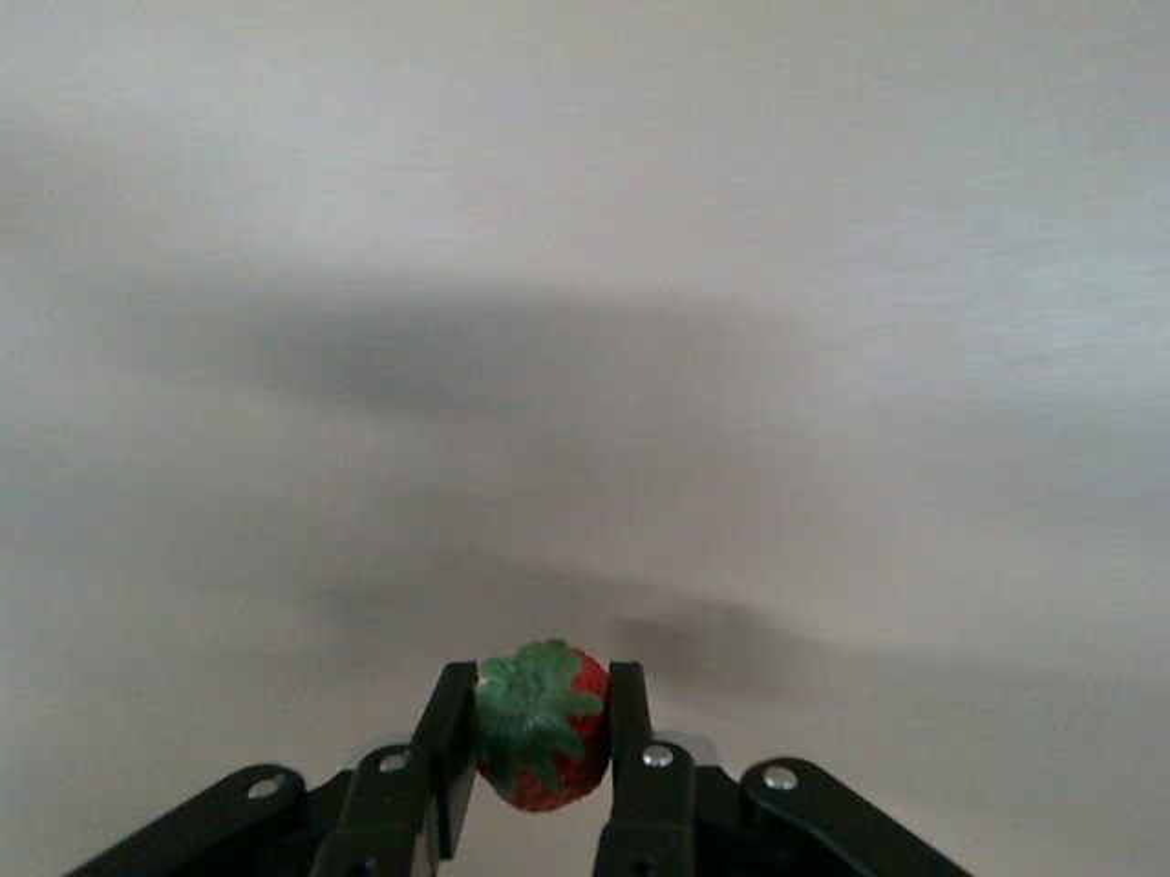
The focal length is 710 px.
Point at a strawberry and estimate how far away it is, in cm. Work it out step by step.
Position in the image: (542, 698)
Edges: (542, 642), (542, 810)
Span in pixels = 810 − 642 = 168 px
Physical span ≈ 3.1 cm
Distance = focal length × physical span ÷ span in pixels = 710 × 3.1 ÷ 168 = 13.1 cm
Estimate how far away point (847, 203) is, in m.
0.168
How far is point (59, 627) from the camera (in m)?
0.249
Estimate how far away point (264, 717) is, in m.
0.234
